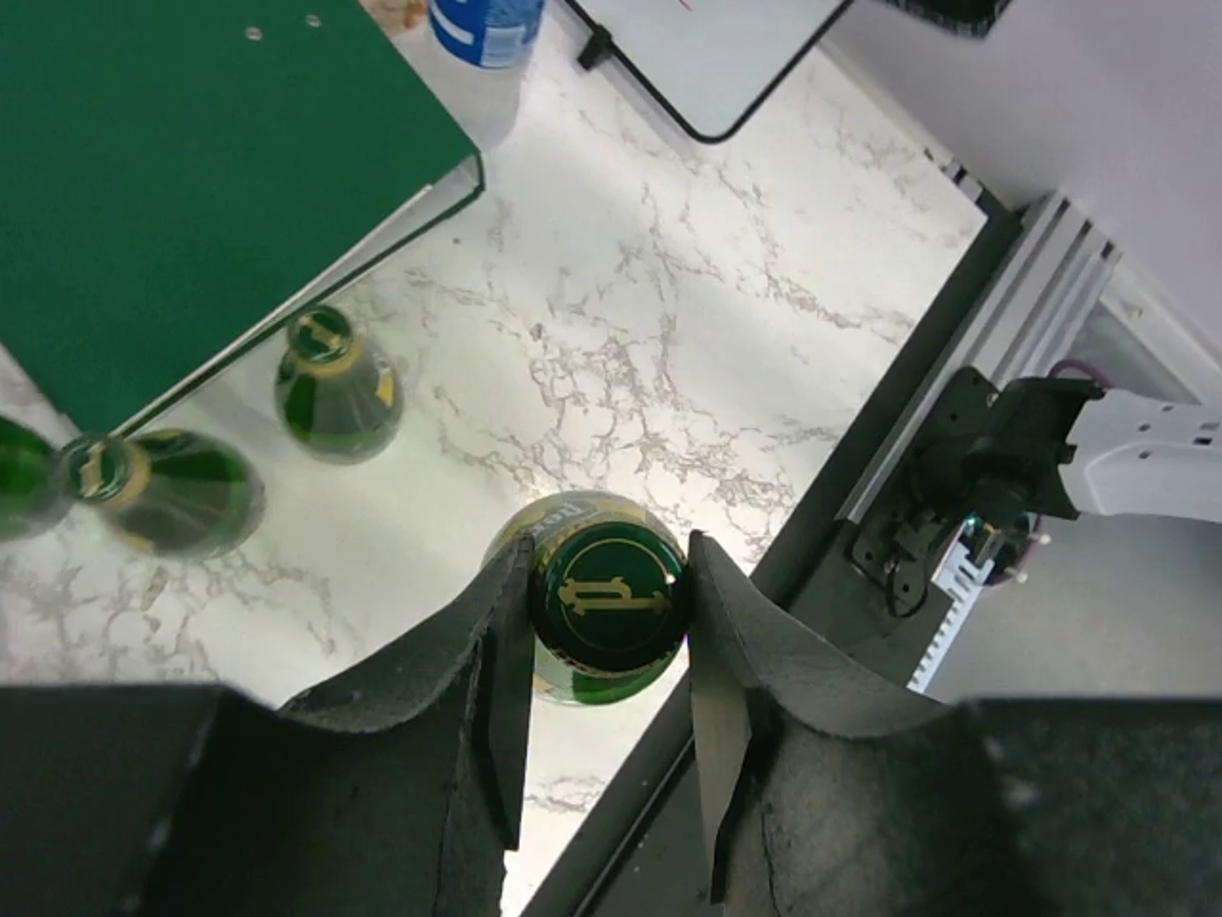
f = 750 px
How wide is the dark green bottle cap at (613,616), so I know how far to open the claw? Use millimeters.
=> Approximately 19mm.
How far from the green-capped bottle at (337,386) is the dark green bottle cap at (613,616)? Use millimeters.
=> My estimate is 245mm.
distance from camera to the dark green bottle cap at (613,616)? Use millimeters.
=> 129mm.
